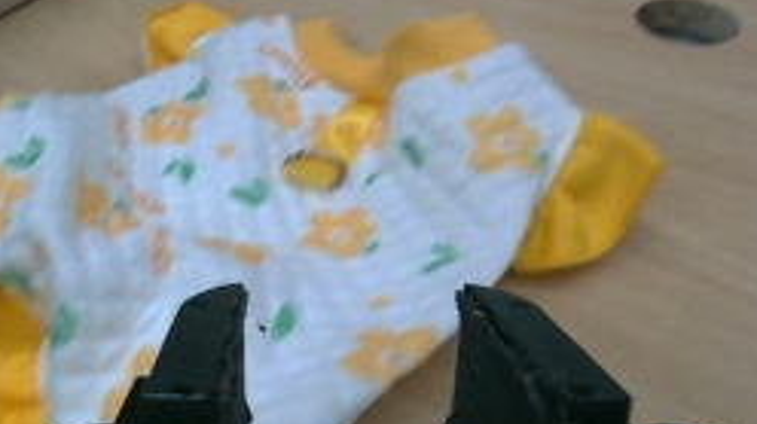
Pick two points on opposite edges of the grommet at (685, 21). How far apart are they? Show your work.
True size ≈ 5.0 cm
Opposite edges: (639, 21), (740, 21)
Size in the image = 740 − 639 = 101 px
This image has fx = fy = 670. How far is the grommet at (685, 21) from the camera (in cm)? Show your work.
Distance = focal length × true size / size in the image = 670 × 5.0 / 101 = 33.2 cm
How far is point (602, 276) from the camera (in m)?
0.23
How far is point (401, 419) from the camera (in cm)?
20.4
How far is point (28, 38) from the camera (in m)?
0.37
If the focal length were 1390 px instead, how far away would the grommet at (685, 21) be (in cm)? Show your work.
Distance = focal length × true size / size in the image = 1390 × 5.0 / 101 = 68.8 cm
